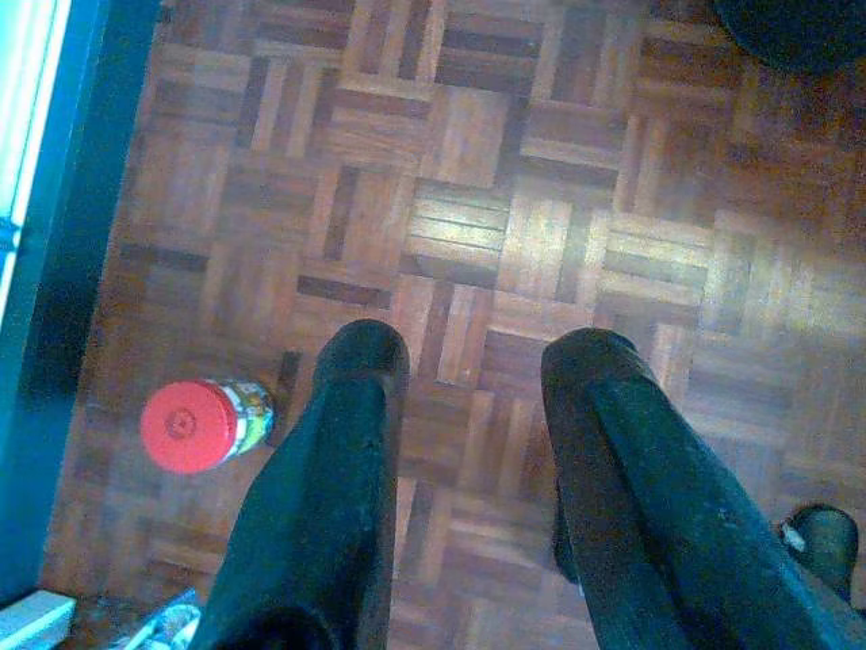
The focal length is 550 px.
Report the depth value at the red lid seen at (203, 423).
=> 57.3 cm
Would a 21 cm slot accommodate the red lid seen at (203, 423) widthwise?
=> yes
